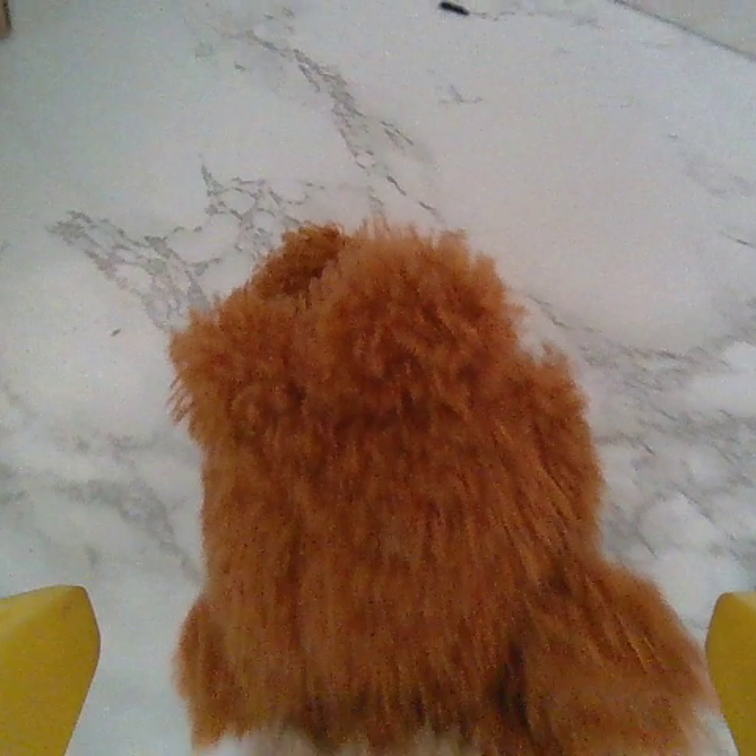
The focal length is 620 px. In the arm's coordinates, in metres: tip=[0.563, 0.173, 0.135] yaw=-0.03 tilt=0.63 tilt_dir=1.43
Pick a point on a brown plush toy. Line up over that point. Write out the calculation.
Brown plush toy: pixel (408, 578)
Spot straight below the gripper: (392, 596)
Offset right in the image ~ 0.003 m
Offset up in the image ~ 0.003 m
Image right, in the arm's axes = (cos(yaw), sin(yaw)) = (cos(-0.03), sin(-0.03)) = (1.000, -0.030)
Image up, in the arm's axes = (-sin(yaw), cos(yaw)) = (0.030, 1.000)
Move = offset right * image right + offset up * image up = 0.003 * (1.000, -0.030) + 0.003 * (0.030, 1.000) = (0.003, 0.003) m
Goal = tip + move = (0.563, 0.173) + (0.003, 0.003) = (0.566, 0.176) m
Distance to move = sqrt(0.003**2 + 0.003**2) = 0.004 m
Lined up already (within 0.02 m)? 0.004 < 0.02, so yes
